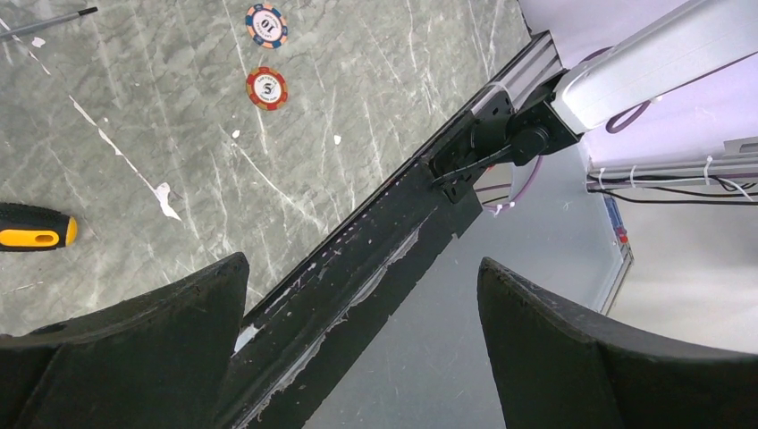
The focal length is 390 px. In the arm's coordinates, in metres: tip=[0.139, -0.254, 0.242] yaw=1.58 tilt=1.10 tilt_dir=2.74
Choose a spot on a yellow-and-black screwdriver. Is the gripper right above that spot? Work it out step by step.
Yellow-and-black screwdriver: at (37, 230)
Going straight down, the gripper lands at: (204, 249)
Gap right in the image: about -0.108 m
Gap up in the image: about 0.013 m
Image right, in the arm's axes = (cos(yaw), sin(yaw)) = (cos(1.58), sin(1.58)) = (-0.009, 1.000)
Image up, in the arm's axes = (-sin(yaw), cos(yaw)) = (-1.000, -0.009)
Move = gap right * image right + gap up * image up = -0.108 * (-0.009, 1.000) + 0.013 * (-1.000, -0.009) = (-0.012, -0.108) m
Target = tip + move = (0.139, -0.254) + (-0.012, -0.108) = (0.127, -0.362) m
Length of the move = sqrt((-0.012)^2 + (-0.108)^2) = 0.109 m
Lined up (within 0.02 m)? 0.109 >= 0.02, so no
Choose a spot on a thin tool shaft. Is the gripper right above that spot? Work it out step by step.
Thin tool shaft: at (29, 29)
Going straight down, the gripper lands at: (204, 249)
Gap right in the image: about -0.120 m
Gap up in the image: about 0.150 m
Image right, in the arm's axes = (cos(yaw), sin(yaw)) = (cos(1.58), sin(1.58)) = (-0.009, 1.000)
Image up, in the arm's axes = (-sin(yaw), cos(yaw)) = (-1.000, -0.009)
Move = gap right * image right + gap up * image up = -0.120 * (-0.009, 1.000) + 0.150 * (-1.000, -0.009) = (-0.149, -0.121) m
Target = tip + move = (0.139, -0.254) + (-0.149, -0.121) = (-0.010, -0.375) m
Length of the move = sqrt((-0.149)^2 + (-0.121)^2) = 0.192 m
Lined up (within 0.02 m)? 0.192 >= 0.02, so no
